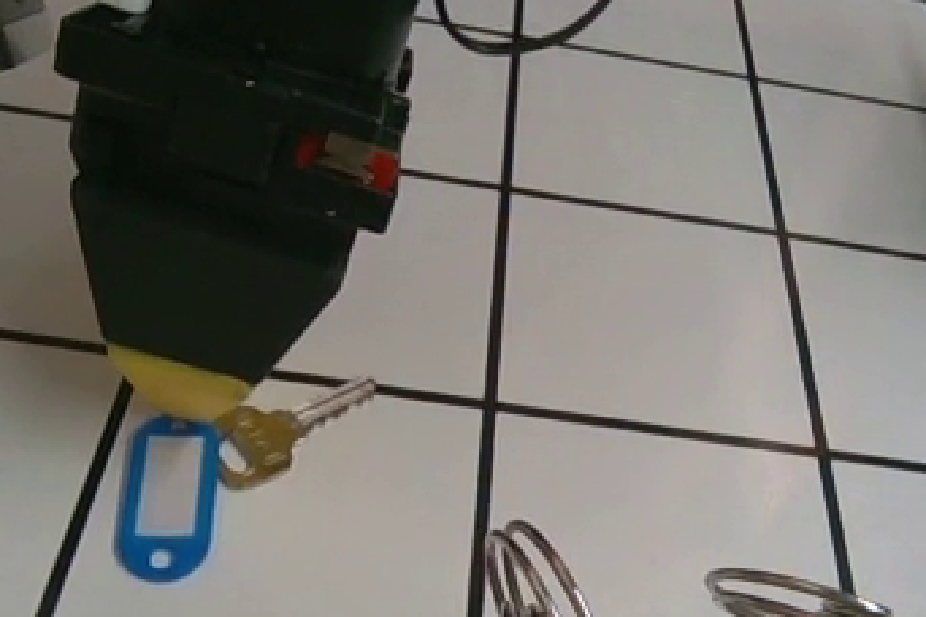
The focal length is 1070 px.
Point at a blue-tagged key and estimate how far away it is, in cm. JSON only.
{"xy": [163, 537], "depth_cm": 26.4}
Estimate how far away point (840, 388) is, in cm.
33.6
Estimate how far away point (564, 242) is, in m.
0.360
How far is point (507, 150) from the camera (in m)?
0.387
